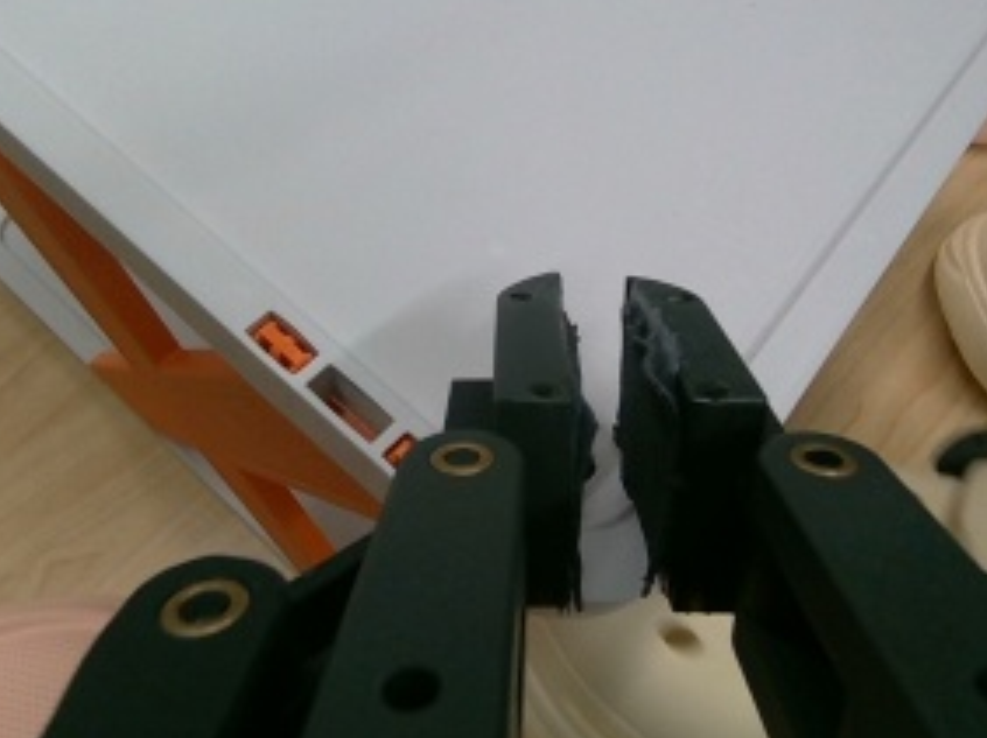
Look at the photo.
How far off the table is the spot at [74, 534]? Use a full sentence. Relative to the table, the height of the spot at [74, 534] is 0mm.
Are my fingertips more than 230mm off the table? No.
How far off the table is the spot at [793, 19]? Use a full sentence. Measured up from the table, the spot at [793, 19] is at 170mm.
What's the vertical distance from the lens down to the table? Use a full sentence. The lens's height over the table is 268mm.
